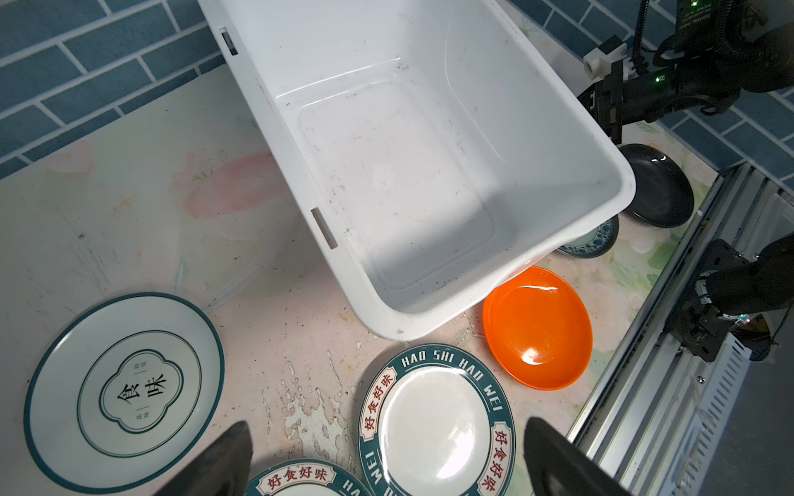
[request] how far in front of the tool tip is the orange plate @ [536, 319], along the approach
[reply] ~248 mm
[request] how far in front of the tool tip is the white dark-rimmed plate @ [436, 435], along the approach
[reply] ~147 mm
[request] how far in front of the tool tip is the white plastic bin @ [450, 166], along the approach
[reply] ~392 mm
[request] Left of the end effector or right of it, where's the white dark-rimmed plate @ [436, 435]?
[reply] right
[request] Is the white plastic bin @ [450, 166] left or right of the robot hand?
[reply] right
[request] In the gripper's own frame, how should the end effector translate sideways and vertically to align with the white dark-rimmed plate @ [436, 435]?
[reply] right by 62 mm, down by 214 mm
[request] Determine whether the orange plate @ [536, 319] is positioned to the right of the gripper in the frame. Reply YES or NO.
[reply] YES
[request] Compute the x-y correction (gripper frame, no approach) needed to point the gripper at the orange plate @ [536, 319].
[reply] right by 210 mm, down by 137 mm
